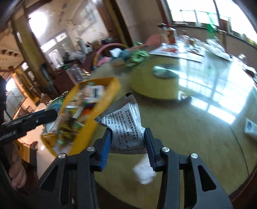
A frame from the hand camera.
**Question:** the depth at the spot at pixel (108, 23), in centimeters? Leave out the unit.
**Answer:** 128.5

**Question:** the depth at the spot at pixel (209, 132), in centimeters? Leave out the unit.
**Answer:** 17.0

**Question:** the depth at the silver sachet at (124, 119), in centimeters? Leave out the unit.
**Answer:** 11.9

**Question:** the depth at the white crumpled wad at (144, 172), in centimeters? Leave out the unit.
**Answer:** 14.3

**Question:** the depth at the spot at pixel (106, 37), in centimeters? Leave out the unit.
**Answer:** 130.5

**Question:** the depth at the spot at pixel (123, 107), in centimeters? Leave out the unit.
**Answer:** 13.0

